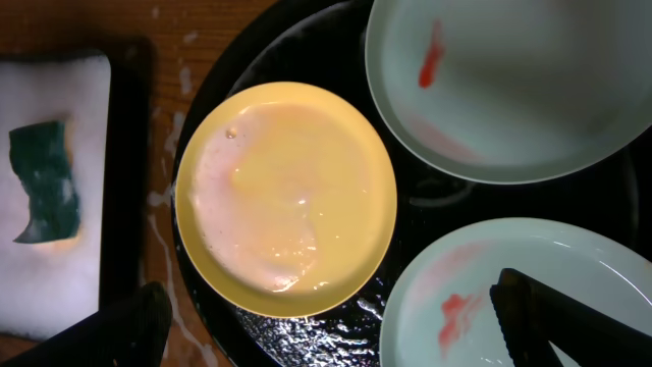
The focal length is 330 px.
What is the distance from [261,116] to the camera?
0.278 meters

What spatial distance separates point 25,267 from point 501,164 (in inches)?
17.00

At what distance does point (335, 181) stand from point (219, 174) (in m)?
0.103

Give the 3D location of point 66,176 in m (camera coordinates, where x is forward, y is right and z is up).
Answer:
(0.309, -0.242, 0.005)

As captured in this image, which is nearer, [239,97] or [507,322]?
[507,322]

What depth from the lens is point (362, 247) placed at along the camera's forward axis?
255 mm

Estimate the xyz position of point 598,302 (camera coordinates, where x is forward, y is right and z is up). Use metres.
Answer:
(0.210, 0.177, -0.077)

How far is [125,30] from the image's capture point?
328 mm

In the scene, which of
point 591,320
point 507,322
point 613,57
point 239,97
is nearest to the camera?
point 591,320

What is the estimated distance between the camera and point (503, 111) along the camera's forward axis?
0.224 metres

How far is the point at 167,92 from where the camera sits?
1.030 ft

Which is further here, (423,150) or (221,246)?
(221,246)

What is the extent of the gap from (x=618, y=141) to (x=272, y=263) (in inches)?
9.85

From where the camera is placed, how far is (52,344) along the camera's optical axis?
0.062 metres

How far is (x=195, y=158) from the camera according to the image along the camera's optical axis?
0.928ft

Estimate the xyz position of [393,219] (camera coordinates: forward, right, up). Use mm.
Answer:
(235, 50, -27)

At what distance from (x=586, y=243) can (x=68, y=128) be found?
430 millimetres

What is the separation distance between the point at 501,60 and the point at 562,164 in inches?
3.10

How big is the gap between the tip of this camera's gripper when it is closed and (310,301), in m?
0.178

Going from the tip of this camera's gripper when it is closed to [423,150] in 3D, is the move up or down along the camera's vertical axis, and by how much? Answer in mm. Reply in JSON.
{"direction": "up", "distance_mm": 58}

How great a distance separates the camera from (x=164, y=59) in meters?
0.315

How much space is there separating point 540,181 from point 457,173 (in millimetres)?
56

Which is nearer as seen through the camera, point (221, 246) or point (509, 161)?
point (509, 161)

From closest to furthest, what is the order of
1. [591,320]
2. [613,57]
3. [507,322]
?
[591,320]
[507,322]
[613,57]

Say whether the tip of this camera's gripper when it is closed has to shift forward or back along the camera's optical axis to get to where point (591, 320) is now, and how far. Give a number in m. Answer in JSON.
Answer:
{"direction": "back", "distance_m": 0.031}

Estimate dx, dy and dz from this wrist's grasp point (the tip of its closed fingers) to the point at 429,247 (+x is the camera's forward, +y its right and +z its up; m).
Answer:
(0.133, 0.074, -0.010)

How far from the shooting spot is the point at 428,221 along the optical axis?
245mm
